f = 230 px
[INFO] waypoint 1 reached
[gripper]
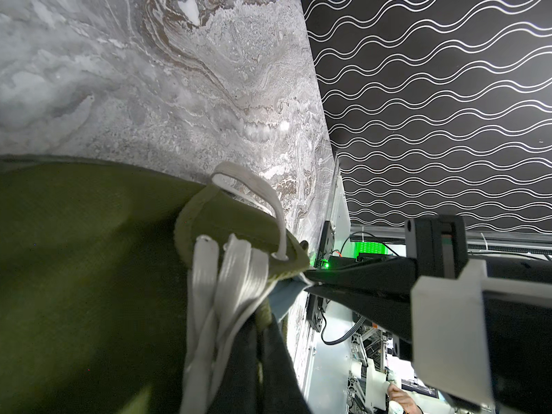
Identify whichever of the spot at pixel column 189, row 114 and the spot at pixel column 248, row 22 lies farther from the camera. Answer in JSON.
{"estimate": "spot at pixel column 248, row 22"}
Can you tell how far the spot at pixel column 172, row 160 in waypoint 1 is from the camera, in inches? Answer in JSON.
{"estimate_in": 5.8}
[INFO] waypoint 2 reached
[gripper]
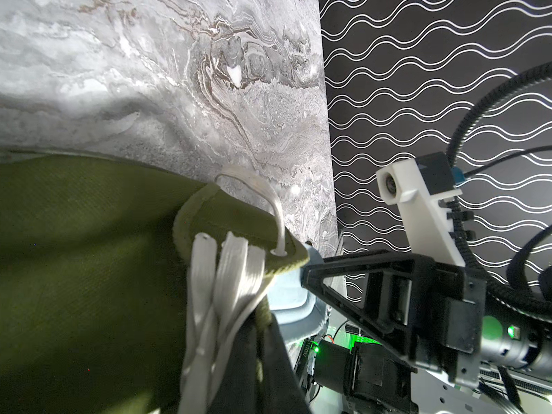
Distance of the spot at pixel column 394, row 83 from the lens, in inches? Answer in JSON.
{"estimate_in": 17.4}
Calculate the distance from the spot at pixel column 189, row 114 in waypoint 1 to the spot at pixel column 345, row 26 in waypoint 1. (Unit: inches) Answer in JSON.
{"estimate_in": 16.2}
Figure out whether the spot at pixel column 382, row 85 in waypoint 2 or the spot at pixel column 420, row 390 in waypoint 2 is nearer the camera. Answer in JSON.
{"estimate": "spot at pixel column 420, row 390 in waypoint 2"}
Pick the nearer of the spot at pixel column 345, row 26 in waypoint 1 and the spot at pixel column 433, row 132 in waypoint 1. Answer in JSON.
{"estimate": "spot at pixel column 345, row 26 in waypoint 1"}
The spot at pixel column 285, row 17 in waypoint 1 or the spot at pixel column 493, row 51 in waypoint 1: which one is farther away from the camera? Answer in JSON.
{"estimate": "spot at pixel column 493, row 51 in waypoint 1"}
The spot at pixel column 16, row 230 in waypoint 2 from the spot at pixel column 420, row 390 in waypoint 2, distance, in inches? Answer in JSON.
{"estimate_in": 16.7}
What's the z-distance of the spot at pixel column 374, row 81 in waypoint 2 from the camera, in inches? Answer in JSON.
{"estimate_in": 17.8}
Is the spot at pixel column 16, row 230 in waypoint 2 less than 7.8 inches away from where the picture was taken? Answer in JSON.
{"estimate": true}
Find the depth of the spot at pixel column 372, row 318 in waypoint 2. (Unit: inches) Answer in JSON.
{"estimate_in": 6.9}
